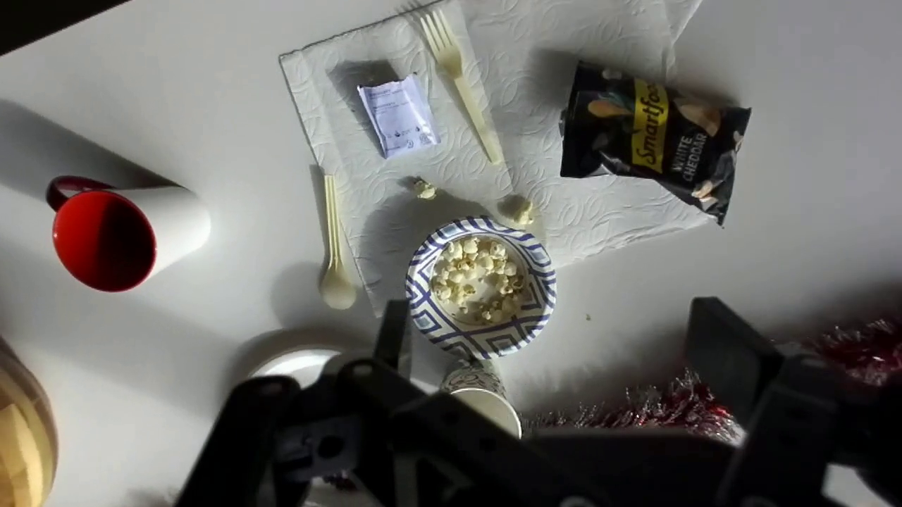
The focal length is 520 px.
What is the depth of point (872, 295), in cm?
53.7
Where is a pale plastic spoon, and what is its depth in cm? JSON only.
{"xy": [334, 243], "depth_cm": 54.7}
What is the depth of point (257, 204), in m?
0.547
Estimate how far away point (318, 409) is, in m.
0.111
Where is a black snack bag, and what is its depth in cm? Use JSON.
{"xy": [651, 134], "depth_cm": 44.7}
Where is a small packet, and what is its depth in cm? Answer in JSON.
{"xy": [400, 117], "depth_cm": 50.2}
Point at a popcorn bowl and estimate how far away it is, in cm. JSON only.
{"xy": [538, 268], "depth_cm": 51.5}
